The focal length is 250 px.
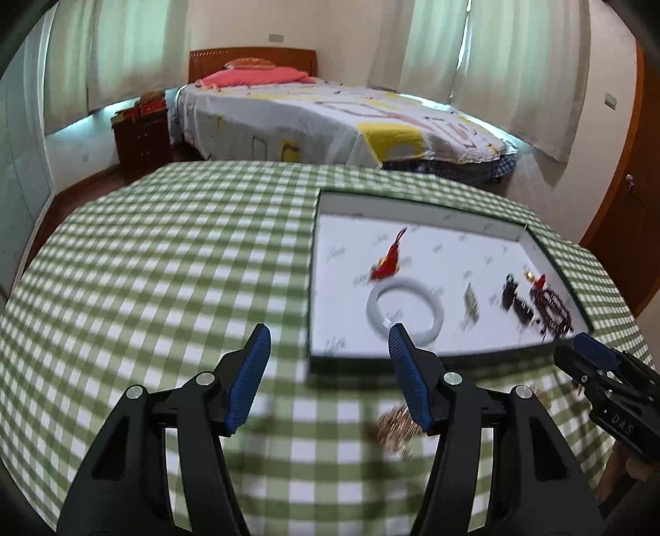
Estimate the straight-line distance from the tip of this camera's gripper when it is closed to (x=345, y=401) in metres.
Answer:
0.061

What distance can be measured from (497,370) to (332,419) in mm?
149

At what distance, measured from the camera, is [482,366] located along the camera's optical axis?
0.581 feet

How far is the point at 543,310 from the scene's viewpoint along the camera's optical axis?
0.725 ft

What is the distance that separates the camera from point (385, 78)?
1.622 meters

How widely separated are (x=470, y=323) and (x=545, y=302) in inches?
5.32

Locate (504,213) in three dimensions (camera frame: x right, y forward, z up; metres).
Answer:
(0.385, 0.458, 0.116)

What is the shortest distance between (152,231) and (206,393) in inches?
10.87

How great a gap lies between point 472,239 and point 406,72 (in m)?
1.861

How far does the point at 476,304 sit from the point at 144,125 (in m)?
2.112

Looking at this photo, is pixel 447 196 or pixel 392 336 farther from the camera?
pixel 447 196

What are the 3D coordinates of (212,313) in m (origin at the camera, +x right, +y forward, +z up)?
(-0.097, 0.191, -0.039)

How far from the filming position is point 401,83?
152.6cm

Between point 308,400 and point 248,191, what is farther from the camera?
point 248,191

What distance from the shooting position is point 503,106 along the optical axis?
1068 mm

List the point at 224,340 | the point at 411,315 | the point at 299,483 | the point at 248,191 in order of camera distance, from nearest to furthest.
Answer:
1. the point at 299,483
2. the point at 224,340
3. the point at 411,315
4. the point at 248,191

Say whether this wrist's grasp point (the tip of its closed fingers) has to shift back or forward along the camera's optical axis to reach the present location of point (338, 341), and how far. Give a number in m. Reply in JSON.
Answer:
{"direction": "forward", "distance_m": 0.055}

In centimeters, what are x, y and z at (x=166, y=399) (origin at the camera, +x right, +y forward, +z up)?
(-5.6, 6.4, -4.5)

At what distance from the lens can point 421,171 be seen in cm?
61.5

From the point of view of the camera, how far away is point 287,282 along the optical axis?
22.6 cm

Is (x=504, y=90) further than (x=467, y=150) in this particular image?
Yes

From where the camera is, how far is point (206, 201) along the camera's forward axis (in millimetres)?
313

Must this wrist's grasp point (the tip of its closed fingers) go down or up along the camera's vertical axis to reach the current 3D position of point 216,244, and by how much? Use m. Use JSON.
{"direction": "up", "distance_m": 0.058}

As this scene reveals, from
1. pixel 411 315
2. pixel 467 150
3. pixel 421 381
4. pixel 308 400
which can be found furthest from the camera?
pixel 467 150

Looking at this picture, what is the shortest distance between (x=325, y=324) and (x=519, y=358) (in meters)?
0.190

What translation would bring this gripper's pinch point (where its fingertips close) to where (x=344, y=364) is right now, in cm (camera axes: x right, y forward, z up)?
(0.9, 2.4, -2.8)

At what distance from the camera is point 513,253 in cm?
30.6
